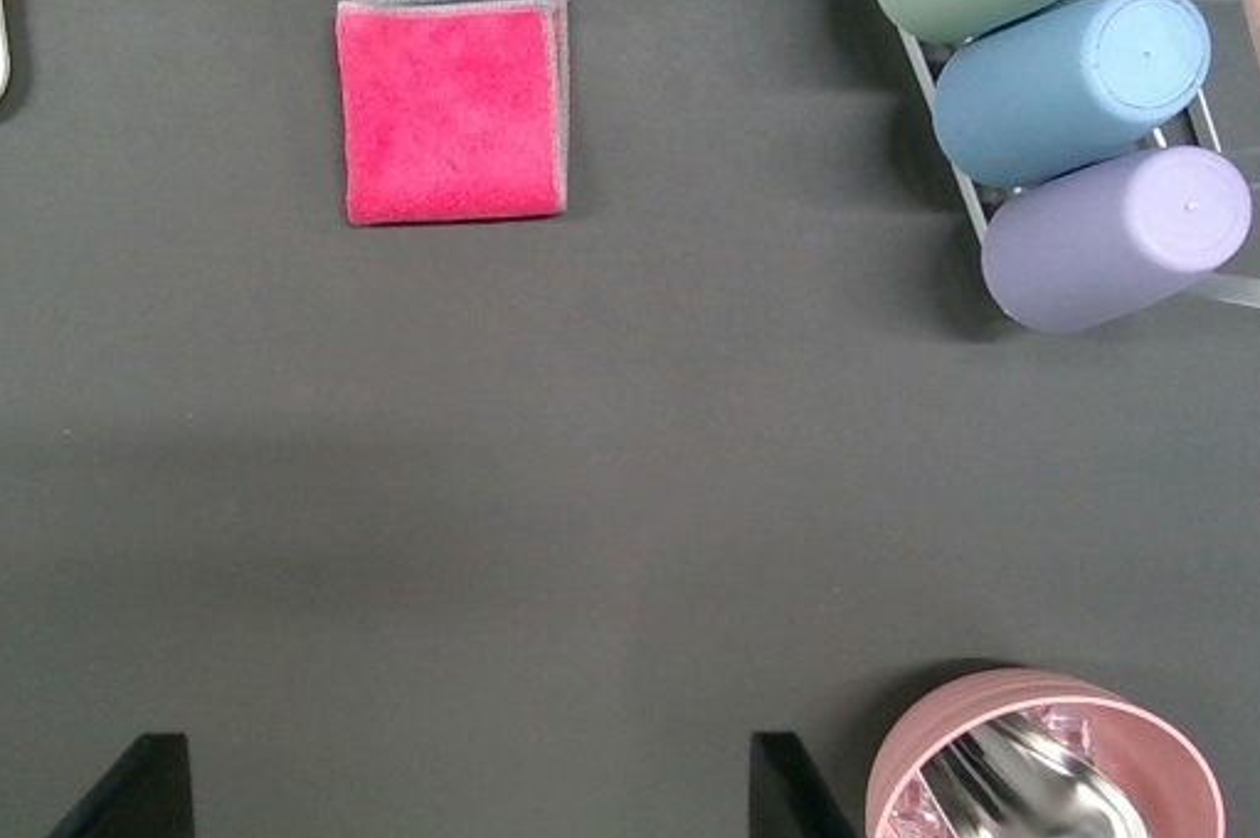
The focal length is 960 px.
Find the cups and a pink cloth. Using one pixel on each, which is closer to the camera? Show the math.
Cups: pixel (1063, 57), depth ≈ 38.0 cm
Pink cloth: pixel (454, 107), depth ≈ 50.9 cm
Depths: 38.0 < 50.9
Answer: cups
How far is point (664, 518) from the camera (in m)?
0.59
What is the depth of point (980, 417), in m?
0.56
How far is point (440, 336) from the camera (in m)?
0.56
